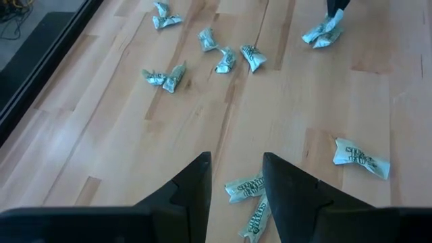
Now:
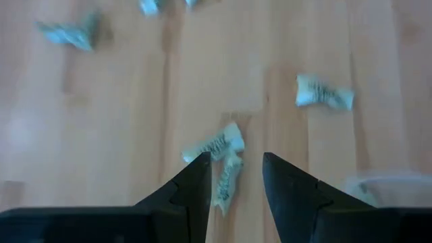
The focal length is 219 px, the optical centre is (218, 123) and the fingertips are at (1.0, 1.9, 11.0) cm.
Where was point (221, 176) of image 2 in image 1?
[254, 213]
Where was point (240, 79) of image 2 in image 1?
[285, 133]
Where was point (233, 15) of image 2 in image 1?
[288, 82]
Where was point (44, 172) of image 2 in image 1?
[117, 175]
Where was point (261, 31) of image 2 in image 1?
[309, 98]
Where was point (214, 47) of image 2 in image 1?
[267, 104]
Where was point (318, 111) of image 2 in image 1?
[355, 172]
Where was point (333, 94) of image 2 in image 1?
[370, 159]
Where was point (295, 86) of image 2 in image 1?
[334, 146]
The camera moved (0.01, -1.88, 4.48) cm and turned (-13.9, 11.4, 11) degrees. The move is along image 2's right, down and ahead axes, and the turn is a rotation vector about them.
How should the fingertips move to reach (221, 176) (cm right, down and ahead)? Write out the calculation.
Match in image 1: (254, 213)
Lens distortion: small
Corrected for the turn = (254, 213) rotated by (13.9, -11.4, -11) degrees = (220, 151)
Disparity in y = 151 − 176 = -25 px
Pixels from centre = 151 − 123 = 28 px
Depth = (focal length × move down − pixels from centre × move ahead) ÷ disparity = (219 × (-1.88) − 28 × 4.48) ÷ (-25) = (-411.72 − 125.44) ÷ (-25) = -537.16 ÷ (-25) = 21.5 cm
Right of the camera = (x − centre x) × depth ÷ focal length = (221 − 218) × 21.5 ÷ 219 = 0.3 cm
Down from the camera = (y − centre y) × depth ÷ focal length = (176 − 123) × 21.5 ÷ 219 = 5.2 cm
From the fingertips = (right, down, depth) − fingertips = (0.3, 5.2, 21.5) − (1.0, 1.9, 11.0) = (-0.7, 3.3, 10.5) cm
Between the fingers? no
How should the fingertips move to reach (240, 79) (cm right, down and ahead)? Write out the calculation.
Match in image 1: (285, 133)
Lens distortion: small
Corrected for the turn = (285, 133) rotated by (13.9, -11.4, -11) degrees = (236, 71)
Disparity in y = 71 − 79 = -8 px, too small to triangulate
Estimated depth ≈ 22.3 cm
Right of the camera = (x − centre x) × depth ÷ focal length = (240 − 218) × 22.3 ÷ 219 = 2.2 cm
Down from the camera = (y − centre y) × depth ÷ focal length = (79 − 123) × 22.3 ÷ 219 = -4.5 cm
From the fingertips = (right, down, depth) − fingertips = (2.2, -4.5, 22.3) − (1.0, 1.9, 11.0) = (1.2, -6.4, 11.3) cm
Between the fingers? no
